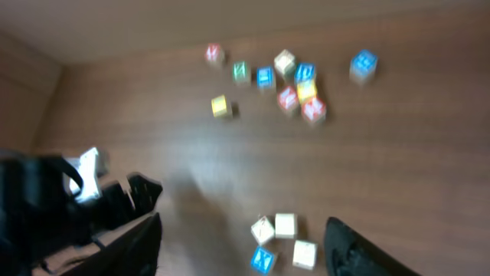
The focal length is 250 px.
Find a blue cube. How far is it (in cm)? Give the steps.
Location: (305, 75)
Edges: (295, 73), (315, 73)
Size in the image = 315 − 295 = 20 px
Actual size ≈ 3.5 cm
Distance from the camera = focal length × actual size / size in the image = 250 × 3.5 / 20 = 43.8 cm
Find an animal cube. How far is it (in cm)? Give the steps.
Location: (363, 64)
Edges: (359, 84), (366, 49)
Size in the image = √((366 − 359)² + (84 − 49)²) = 36 px
Actual size ≈ 5.7 cm
Distance from the camera = focal length × actual size / size in the image = 250 × 5.7 / 36 = 39.6 cm
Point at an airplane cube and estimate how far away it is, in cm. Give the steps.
Location: (288, 100)
Edges: (282, 91), (296, 111)
Size in the image = √((296 − 282)² + (111 − 91)²) = 24 px
Actual size ≈ 4.5 cm
Distance from the camera = focal length × actual size / size in the image = 250 × 4.5 / 24 = 46.9 cm
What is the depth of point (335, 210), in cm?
38.8
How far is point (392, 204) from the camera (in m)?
0.36
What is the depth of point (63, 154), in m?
0.67
